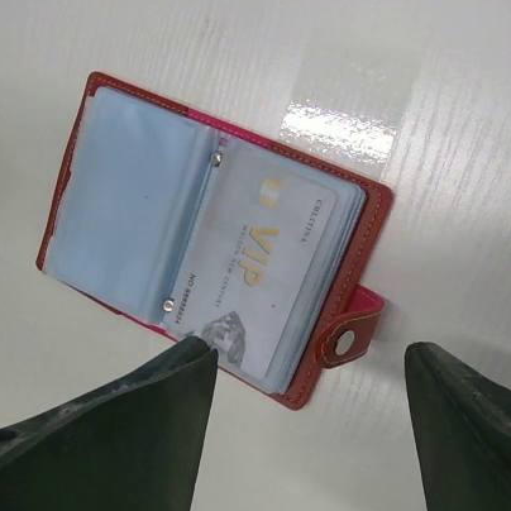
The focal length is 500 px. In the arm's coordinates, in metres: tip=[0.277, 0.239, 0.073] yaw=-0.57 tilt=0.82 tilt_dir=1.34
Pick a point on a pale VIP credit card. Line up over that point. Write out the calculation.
Pale VIP credit card: at (262, 221)
Spot straight below the gripper: (324, 339)
Error right in the image ≈ -0.040 m
Error up in the image ≈ 0.038 m
Image right, in the arm's axes = (cos(yaw), sin(yaw)) = (cos(-0.57), sin(-0.57)) = (0.842, -0.540)
Image up, in the arm's axes = (-sin(yaw), cos(yaw)) = (0.540, 0.842)
Move = error right · image right + error up · image up = -0.040 · (0.842, -0.540) + 0.038 · (0.540, 0.842) = (-0.013, 0.054) m
Goal = tip + move = (0.277, 0.239) + (-0.013, 0.054) = (0.264, 0.293) m
Distance to move = √((-0.013)² + 0.054²) = 0.056 m
Lined up already (within 0.02 m)? 0.056 ≥ 0.02, so no
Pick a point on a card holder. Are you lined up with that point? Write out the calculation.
Card holder: at (161, 180)
Spot straight below the gripper: (324, 339)
Error right in the image ≈ -0.089 m
Error up in the image ≈ 0.058 m
Image right, in the arm's axes = (cos(yaw), sin(yaw)) = (cos(-0.57), sin(-0.57)) = (0.842, -0.540)
Image up, in the arm's axes = (-sin(yaw), cos(yaw)) = (0.540, 0.842)
Move = error right · image right + error up · image up = -0.089 · (0.842, -0.540) + 0.058 · (0.540, 0.842) = (-0.044, 0.097) m
Goal = tip + move = (0.277, 0.239) + (-0.044, 0.097) = (0.233, 0.336) m
Distance to move = √((-0.044)² + 0.097²) = 0.107 m
Lined up (within 0.02 m)? 0.107 ≥ 0.02, so no
